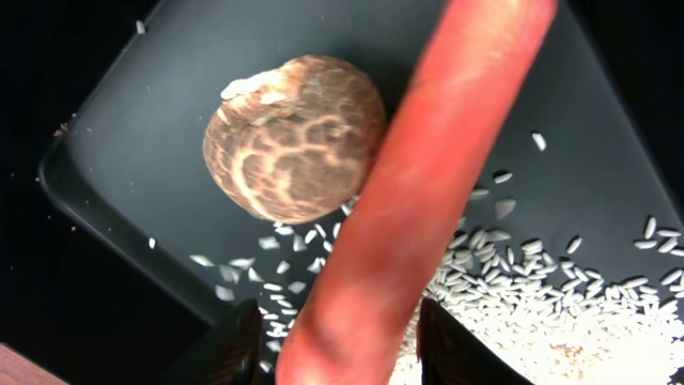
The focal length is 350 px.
required lateral move for the carrot = Right.
gripper-frame vertical shift to the carrot = Up 0.07m.
